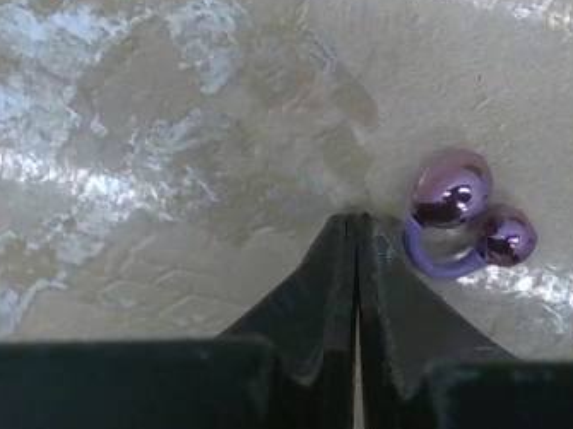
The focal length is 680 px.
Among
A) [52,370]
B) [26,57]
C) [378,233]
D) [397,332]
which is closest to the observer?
[52,370]

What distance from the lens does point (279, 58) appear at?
14.5 cm

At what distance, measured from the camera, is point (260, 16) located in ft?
0.469

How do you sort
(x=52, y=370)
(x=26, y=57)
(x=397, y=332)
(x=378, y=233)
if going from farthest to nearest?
1. (x=26, y=57)
2. (x=378, y=233)
3. (x=397, y=332)
4. (x=52, y=370)

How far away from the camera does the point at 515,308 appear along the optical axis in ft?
0.502

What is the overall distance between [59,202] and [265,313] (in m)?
0.083

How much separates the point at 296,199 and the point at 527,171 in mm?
52

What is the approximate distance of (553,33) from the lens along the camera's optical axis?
13.7cm

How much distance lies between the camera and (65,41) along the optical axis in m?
0.149

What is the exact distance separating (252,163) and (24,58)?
0.054 metres

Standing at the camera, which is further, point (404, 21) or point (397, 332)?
point (404, 21)

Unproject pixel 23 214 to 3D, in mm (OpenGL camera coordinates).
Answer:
(-59, 0, -159)

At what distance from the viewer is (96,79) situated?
15.0 cm

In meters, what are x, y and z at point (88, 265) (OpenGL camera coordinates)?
(-0.045, -0.011, -0.161)

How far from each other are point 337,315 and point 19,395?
5.9cm

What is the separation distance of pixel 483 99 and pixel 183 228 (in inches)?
2.86

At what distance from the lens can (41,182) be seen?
0.515ft

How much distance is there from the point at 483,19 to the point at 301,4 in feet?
0.128

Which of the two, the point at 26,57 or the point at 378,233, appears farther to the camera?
the point at 26,57

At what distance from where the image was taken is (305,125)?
14.8 cm

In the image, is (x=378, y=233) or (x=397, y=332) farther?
(x=378, y=233)

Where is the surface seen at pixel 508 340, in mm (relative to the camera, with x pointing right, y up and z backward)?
(52, -29, -155)

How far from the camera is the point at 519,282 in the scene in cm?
15.1
